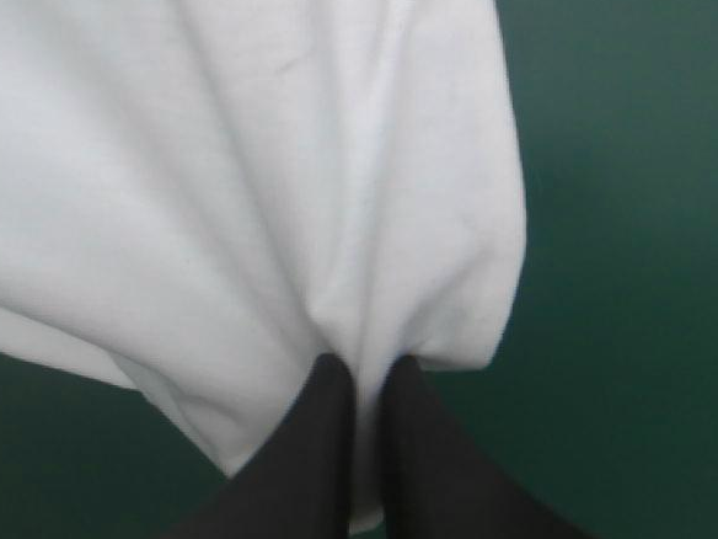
Question: I'd like to know which is nearer the camera: the spot at pixel [325, 73] or the spot at pixel [713, 496].
Answer: Going with the spot at pixel [325, 73].

Question: how far is it the spot at pixel [544, 435] to the spot at pixel [325, 73]
Answer: It's about 12.6 cm.

Question: Find the distance between the spot at pixel [695, 180] and the spot at pixel [560, 37].
Answer: Just about 5.0 cm.

Question: Taking depth into account, what's the distance between the spot at pixel [128, 454] and the spot at pixel [713, 496]?
Answer: Straight line: 18.0 cm.

Question: Please report the distance between the lens and the spot at pixel [560, 37].
Answer: Looks like 14.6 cm.

Question: how much farther is the spot at pixel [21, 481] compared to the spot at pixel [695, 180]
Answer: About 5.1 cm.

Question: From where this photo was taken, how far away is the spot at pixel [128, 454]?
Answer: Approximately 19.6 cm.

